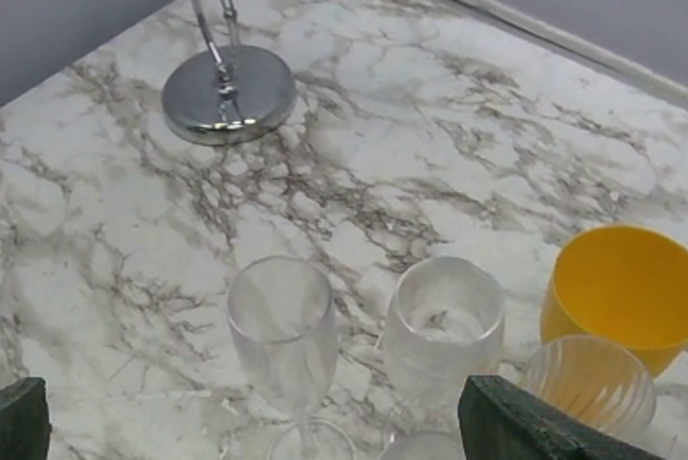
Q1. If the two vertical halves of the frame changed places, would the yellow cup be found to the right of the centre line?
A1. no

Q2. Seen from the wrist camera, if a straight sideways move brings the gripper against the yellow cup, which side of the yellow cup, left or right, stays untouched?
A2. right

